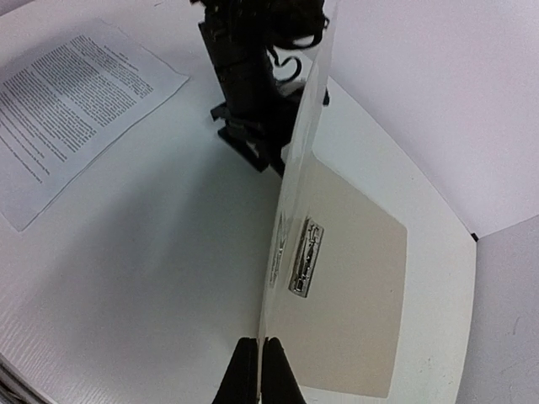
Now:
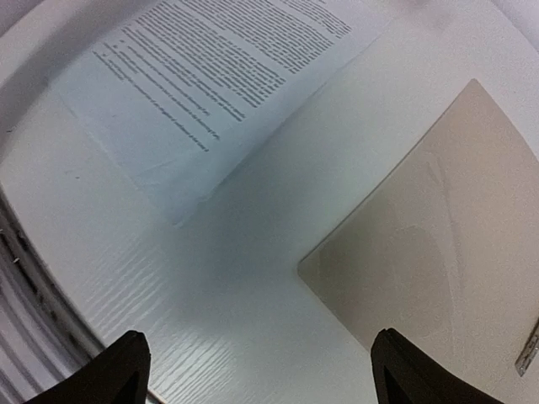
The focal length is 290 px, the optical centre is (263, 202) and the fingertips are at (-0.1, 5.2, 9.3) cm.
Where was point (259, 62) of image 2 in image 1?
[81, 119]
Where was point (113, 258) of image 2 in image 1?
out of view
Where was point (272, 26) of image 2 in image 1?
[95, 91]
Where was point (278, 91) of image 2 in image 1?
[90, 140]
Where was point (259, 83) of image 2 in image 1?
[79, 135]
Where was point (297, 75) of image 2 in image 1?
[106, 127]
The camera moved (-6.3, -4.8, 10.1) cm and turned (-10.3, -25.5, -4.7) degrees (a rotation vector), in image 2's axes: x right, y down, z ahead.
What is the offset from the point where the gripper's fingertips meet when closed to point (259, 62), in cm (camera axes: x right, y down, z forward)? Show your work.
Same point in image 1: (81, 119)
Lens distortion: too large to triangulate
Estimated depth ≈ 22.9 cm
Right of the camera ≈ -0.4 cm
Down from the camera ≈ -12.0 cm
Offset = (right, down, depth) - fingertips = (-0.4, -12.0, 22.9) - (-0.1, 5.2, 9.3) = (-0.3, -17.2, 13.6) cm
Between the fingers? no
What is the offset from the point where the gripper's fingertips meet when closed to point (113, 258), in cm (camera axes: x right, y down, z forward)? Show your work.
Same point in image 1: out of view, so can't triangulate
Estimated depth ≈ 18.8 cm
Right of the camera ≈ -10.9 cm
Down from the camera ≈ 4.1 cm
Offset = (right, down, depth) - fingertips = (-10.9, 4.1, 18.8) - (-0.1, 5.2, 9.3) = (-10.8, -1.1, 9.5) cm
Between the fingers? no
